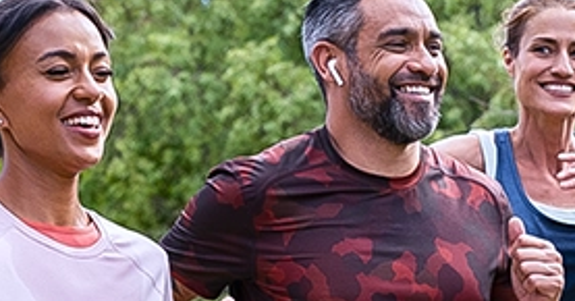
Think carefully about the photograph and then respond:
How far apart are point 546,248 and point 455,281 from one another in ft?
0.62

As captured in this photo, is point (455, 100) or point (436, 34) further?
point (455, 100)

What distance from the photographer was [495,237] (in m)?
3.20

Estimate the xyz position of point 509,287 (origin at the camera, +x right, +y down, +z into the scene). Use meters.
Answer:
(0.46, 0.28, 3.19)

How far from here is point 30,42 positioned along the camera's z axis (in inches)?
106

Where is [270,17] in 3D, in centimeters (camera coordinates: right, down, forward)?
(-19, -152, 1763)

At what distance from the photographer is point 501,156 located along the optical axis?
3.83m

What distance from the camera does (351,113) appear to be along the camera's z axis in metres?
3.16

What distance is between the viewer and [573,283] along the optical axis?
3.76 meters

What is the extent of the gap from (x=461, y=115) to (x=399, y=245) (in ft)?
42.7

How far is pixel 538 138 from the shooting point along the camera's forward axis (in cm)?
393

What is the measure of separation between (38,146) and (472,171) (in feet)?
3.54

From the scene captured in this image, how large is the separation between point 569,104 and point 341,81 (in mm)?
895

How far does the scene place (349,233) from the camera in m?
3.05

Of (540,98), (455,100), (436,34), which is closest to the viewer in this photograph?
(436,34)

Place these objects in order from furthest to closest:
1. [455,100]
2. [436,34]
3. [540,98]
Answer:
[455,100] > [540,98] > [436,34]

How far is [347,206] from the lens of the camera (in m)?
3.08

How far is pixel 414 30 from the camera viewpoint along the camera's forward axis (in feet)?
10.4

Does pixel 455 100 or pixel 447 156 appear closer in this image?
pixel 447 156

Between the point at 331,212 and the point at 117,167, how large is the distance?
1519 centimetres

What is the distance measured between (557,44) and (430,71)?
858mm

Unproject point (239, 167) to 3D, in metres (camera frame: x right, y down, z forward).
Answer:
(-0.10, 0.03, 3.17)

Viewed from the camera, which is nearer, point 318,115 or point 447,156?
point 447,156
